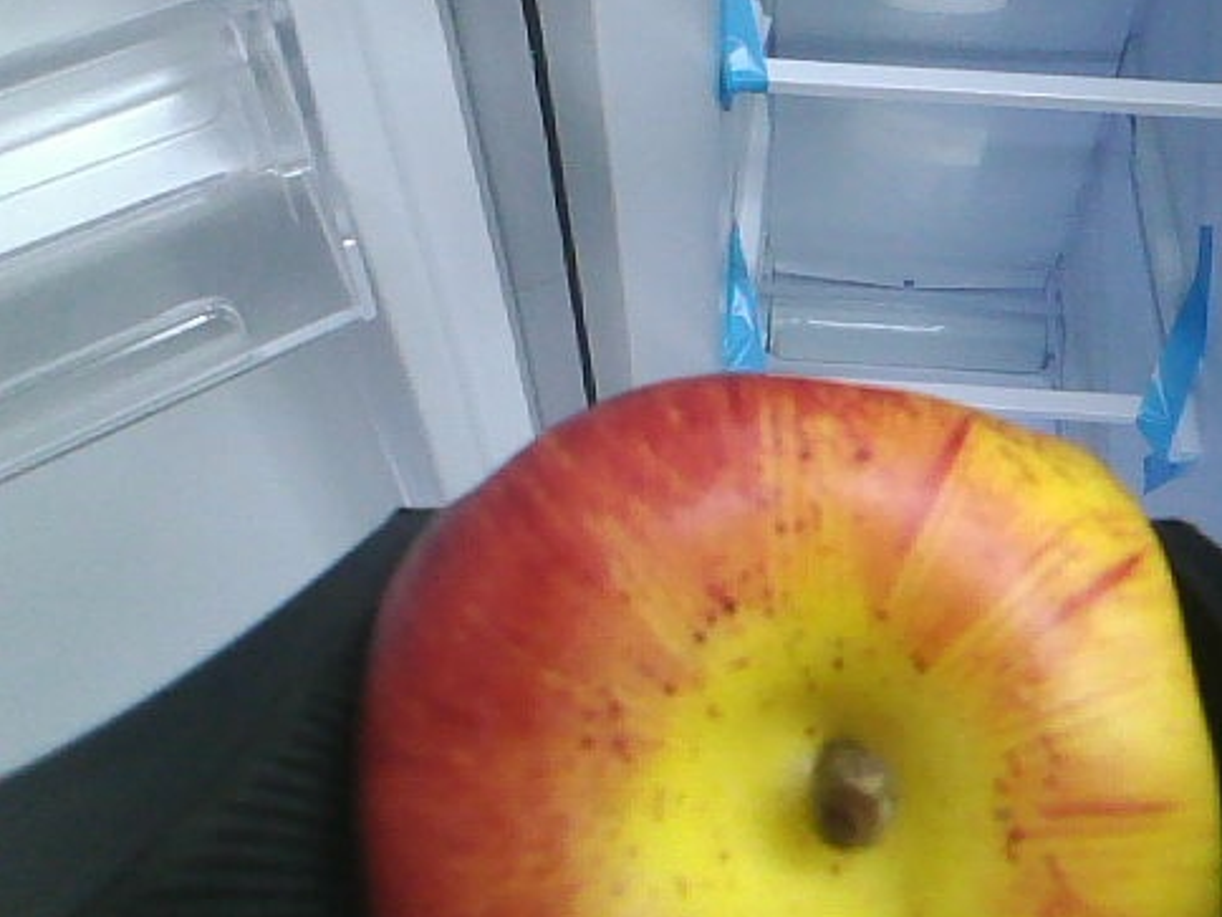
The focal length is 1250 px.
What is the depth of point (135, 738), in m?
0.077
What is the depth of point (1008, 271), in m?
1.155
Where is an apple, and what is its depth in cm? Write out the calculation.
Location: (771, 660)
Endpoints: (372, 658), (1187, 658)
Apparent span = 1187 - 372 = 815 px
Actual span: about 5.7 cm
Depth = focal length * actual span / apparent span = 1250 * 5.7 / 815 = 8.7 cm
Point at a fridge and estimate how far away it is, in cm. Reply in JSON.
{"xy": [468, 87], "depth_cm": 35.6}
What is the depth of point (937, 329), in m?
1.166
